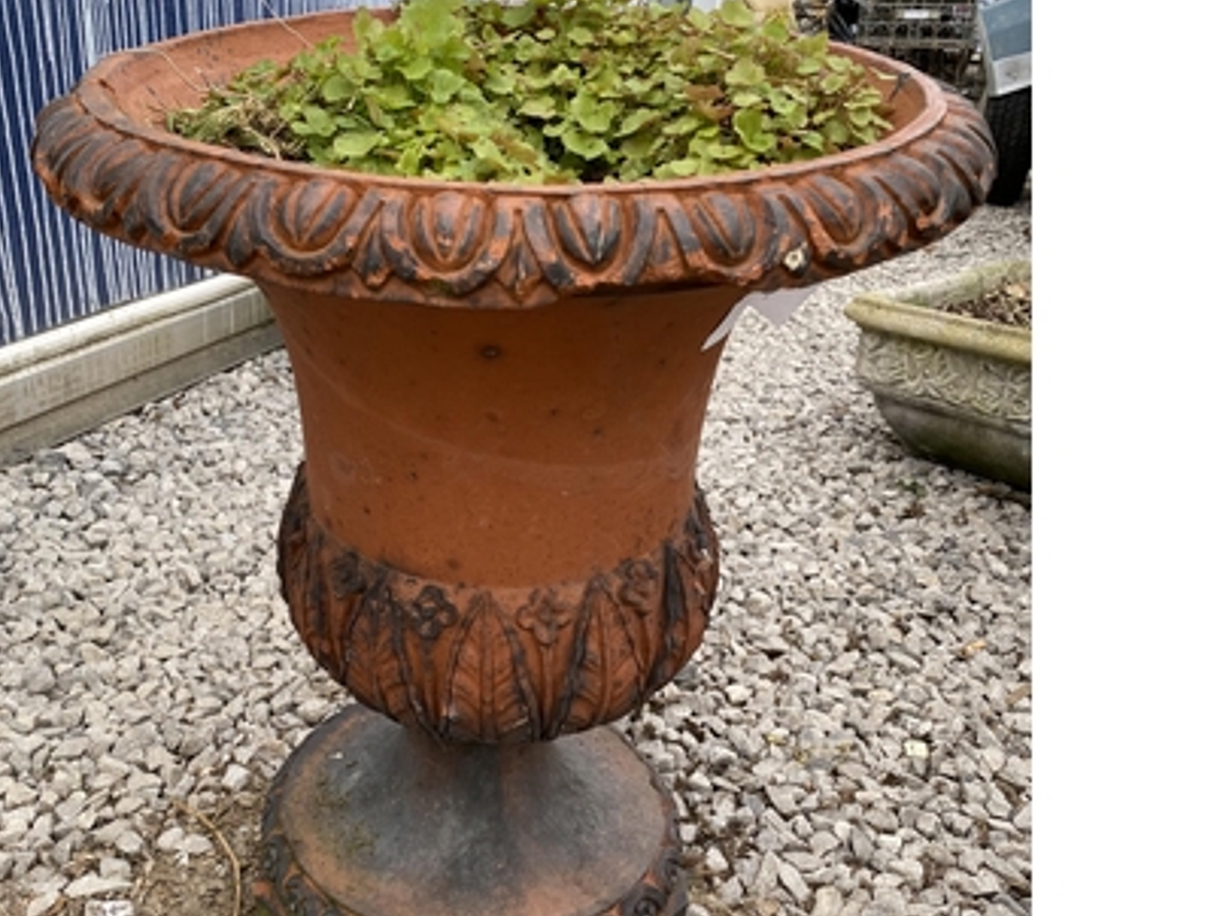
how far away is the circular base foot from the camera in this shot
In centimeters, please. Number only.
121.6

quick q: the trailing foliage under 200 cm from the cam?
Yep.

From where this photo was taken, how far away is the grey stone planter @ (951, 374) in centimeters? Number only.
201.6

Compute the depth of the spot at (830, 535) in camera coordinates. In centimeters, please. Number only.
193.3

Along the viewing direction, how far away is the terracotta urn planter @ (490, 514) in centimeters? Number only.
104.1

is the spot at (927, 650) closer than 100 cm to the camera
Nope.

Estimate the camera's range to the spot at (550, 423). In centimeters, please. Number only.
100.7

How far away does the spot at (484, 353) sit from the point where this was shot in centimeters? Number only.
96.8

